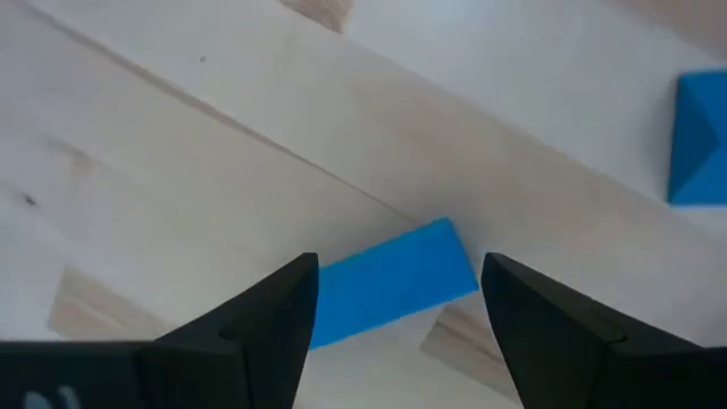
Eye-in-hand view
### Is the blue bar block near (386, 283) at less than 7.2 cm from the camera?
No

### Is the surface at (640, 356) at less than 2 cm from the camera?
No

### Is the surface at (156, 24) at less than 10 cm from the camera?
No

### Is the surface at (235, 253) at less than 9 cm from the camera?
No

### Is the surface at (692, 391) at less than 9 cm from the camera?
Yes

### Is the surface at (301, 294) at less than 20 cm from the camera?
Yes

